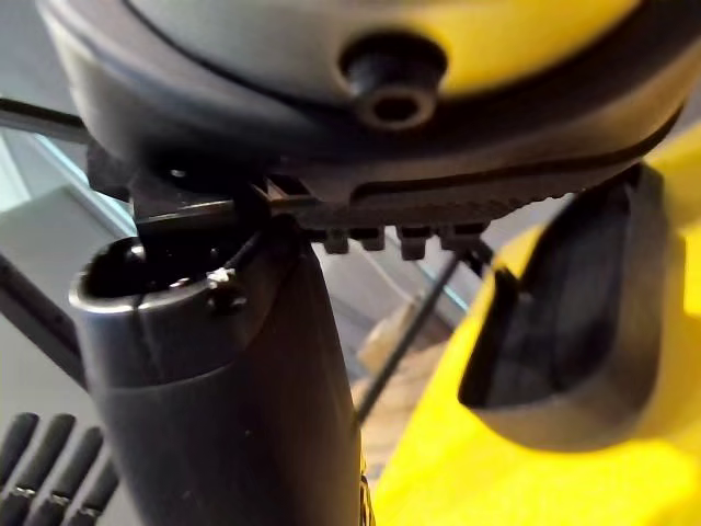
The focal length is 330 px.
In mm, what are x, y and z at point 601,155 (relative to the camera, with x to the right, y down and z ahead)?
(45, -21, 61)

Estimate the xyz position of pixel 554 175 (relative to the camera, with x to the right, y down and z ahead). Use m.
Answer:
(0.038, -0.017, 0.063)

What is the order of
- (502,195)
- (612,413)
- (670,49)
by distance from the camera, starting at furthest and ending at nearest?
(612,413) → (502,195) → (670,49)

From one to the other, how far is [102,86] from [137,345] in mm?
41

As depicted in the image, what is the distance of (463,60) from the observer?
0.159 feet

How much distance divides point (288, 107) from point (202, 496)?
65 mm

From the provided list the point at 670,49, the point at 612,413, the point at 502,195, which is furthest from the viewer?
the point at 612,413

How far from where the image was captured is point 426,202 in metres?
0.072

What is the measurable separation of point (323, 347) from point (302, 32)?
0.056 metres

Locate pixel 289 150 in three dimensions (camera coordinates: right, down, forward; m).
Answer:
(-0.012, -0.020, 0.057)

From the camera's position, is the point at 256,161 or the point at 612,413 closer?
the point at 256,161

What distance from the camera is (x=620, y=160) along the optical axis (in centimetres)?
6.3

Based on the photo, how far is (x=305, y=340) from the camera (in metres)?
0.065

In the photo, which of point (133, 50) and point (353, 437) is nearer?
point (133, 50)

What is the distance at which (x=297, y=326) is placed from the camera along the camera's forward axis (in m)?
0.064

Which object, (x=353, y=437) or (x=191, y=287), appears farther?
(x=353, y=437)

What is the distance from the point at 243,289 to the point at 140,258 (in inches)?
1.06

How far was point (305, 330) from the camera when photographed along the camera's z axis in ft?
0.216

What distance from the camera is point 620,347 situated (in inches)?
7.07

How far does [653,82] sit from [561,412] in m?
0.183

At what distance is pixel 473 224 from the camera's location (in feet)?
0.276

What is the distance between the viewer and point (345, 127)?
0.055 m

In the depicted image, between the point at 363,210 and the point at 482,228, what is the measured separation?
32mm
